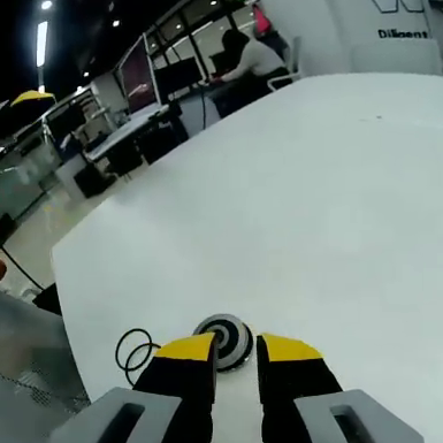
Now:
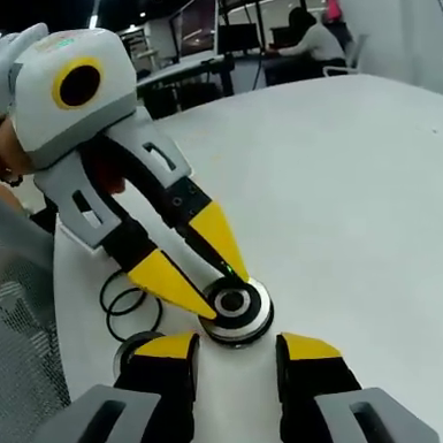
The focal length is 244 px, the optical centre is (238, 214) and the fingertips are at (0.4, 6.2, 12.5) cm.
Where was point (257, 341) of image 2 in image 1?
[241, 365]
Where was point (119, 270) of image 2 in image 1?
[127, 332]
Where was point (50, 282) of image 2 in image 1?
[68, 357]
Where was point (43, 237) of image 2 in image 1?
[51, 320]
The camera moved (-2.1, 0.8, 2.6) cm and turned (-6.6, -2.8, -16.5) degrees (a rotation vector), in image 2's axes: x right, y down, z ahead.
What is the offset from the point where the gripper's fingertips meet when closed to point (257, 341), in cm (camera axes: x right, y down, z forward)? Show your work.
Same point in image 1: (241, 365)
Lens distortion: too large to triangulate
Estimated depth ≈ 12.5 cm
Right of the camera ≈ 1.1 cm
Down from the camera ≈ 7.2 cm
From the fingertips = (right, down, depth) - fingertips = (1.1, 7.2, 12.5) - (0.4, 6.2, 12.5) = (0.7, 1.0, 0.0) cm
If I closed now, would that point be between the fingertips? maybe
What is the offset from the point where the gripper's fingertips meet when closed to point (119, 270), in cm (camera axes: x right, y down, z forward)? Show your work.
Same point in image 1: (127, 332)
Lens distortion: too large to triangulate
Estimated depth ≈ 17.9 cm
Right of the camera ≈ -9.8 cm
Down from the camera ≈ 4.6 cm
From the fingertips = (right, down, depth) - fingertips = (-9.8, 4.6, 17.9) - (0.4, 6.2, 12.5) = (-10.2, -1.6, 5.4) cm
If I closed now, would that point be between the fingertips? no
